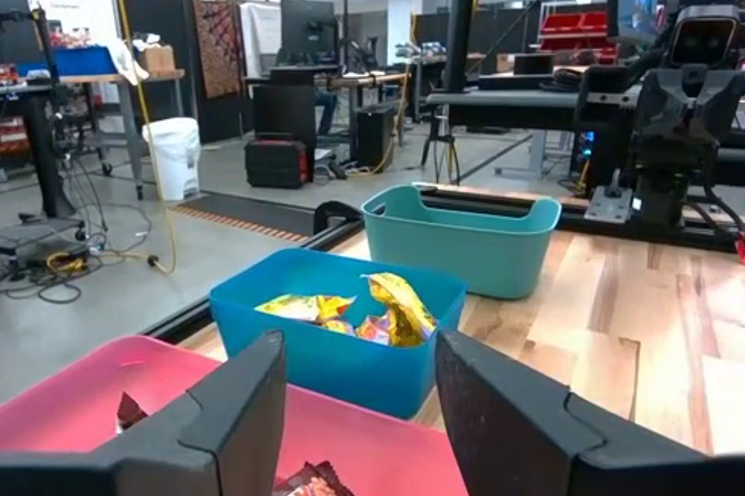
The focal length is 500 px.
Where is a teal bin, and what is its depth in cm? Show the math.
Position in the image: (481, 246)
Edges: (367, 234), (545, 250)
Size in the image = sqrt((545 - 367)**2 + (250 - 234)**2) = 179 px
Physical size ~ 18.0 cm
Distance = focal length * physical size / size in the image = 500 * 18.0 / 179 = 50.3 cm
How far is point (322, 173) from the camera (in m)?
4.69
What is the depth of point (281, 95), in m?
4.23
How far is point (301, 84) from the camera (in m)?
4.24
